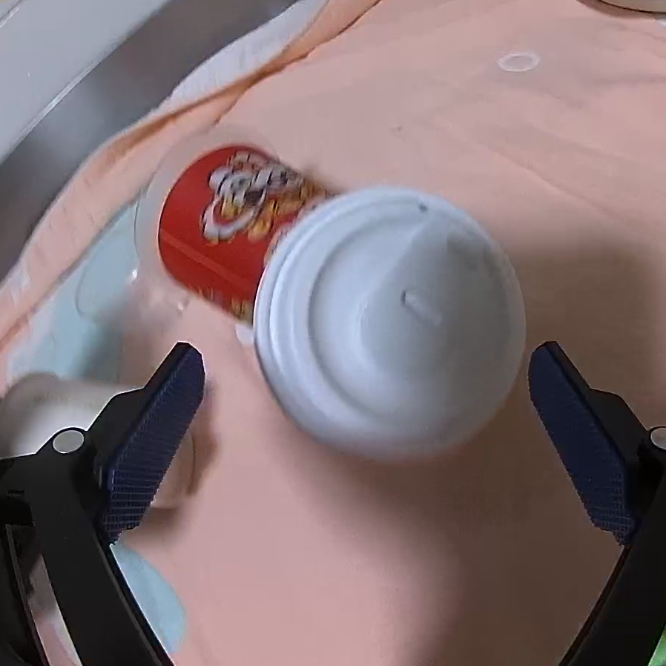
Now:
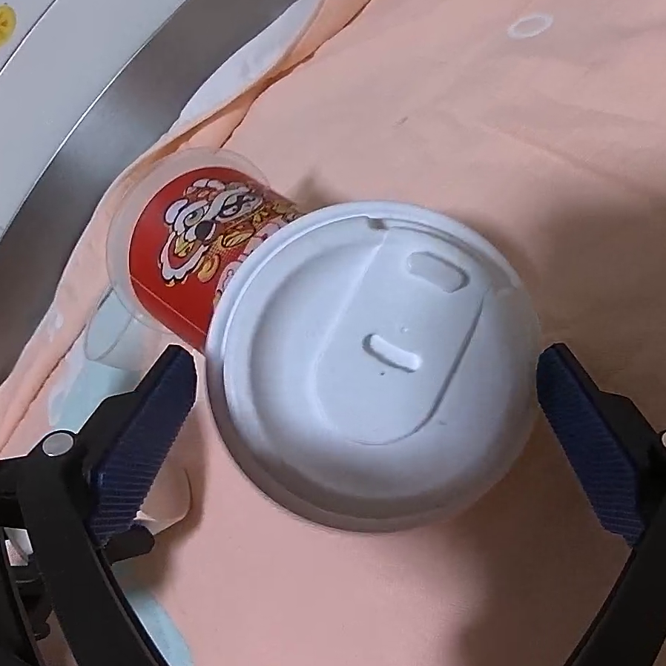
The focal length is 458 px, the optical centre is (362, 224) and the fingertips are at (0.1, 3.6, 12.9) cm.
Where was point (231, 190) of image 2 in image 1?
[272, 165]
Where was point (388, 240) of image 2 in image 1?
[430, 220]
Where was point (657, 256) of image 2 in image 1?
[615, 262]
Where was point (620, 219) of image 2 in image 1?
[585, 232]
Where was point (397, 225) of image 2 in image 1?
[434, 209]
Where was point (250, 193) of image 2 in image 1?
[288, 170]
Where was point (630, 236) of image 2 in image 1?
[593, 245]
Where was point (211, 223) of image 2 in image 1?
[260, 192]
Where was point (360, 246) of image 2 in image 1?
[407, 222]
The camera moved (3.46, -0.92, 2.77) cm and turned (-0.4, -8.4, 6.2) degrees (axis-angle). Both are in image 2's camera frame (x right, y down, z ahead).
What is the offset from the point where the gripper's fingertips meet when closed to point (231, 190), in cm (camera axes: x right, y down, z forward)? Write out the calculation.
Match in image 1: (272, 165)
Lens distortion: small
Corrected for the turn = (272, 165) rotated by (0.4, 8.4, -6.2) degrees = (334, 169)
Shift in x = 334 - 231 = 103 px
Pixels from centre = 334 - 362 = -28 px
Depth = (focal length × move right - pixels from centre × move ahead) / shift = (458 × 3.46 - (-28) × 2.77) / 103 = (1584.68 - (-77.56)) / 103 = 1662.24 / 103 = 16.1 cm
Right of the camera ≈ -4.8 cm
Down from the camera ≈ -1.2 cm
From the fingertips = (right, down, depth) - fingertips = (-4.8, -1.2, 16.1) - (0.1, 3.6, 12.9) = (-4.9, -4.8, 3.2) cm
Between the fingers? no
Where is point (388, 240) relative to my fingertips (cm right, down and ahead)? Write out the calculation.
Match in image 1: (430, 220)
Lens distortion: small
Corrected for the turn = (430, 220) rotated by (0.4, 8.4, -6.2) degrees = (500, 205)
Shift in x = 500 - 388 = 112 px
Pixels from centre = 500 - 362 = 138 px
Depth = (focal length × move right - pixels from centre × move ahead) / shift = (458 × 3.46 - 138 × 2.77) / 112 = (1584.68 - 382.26) / 112 = 1202.42 / 112 = 10.7 cm
Right of the camera = (x - centre x) × depth / focal length = (388 - 362) × 10.7 / 458 = 0.6 cm
Down from the camera = (y - centre y) × depth / focal length = (240 - 224) × 10.7 / 458 = 0.4 cm
From the fingertips = (right, down, depth) - fingertips = (0.6, 0.4, 10.7) - (0.1, 3.6, 12.9) = (0.5, -3.2, -2.2) cm
Between the fingers? no
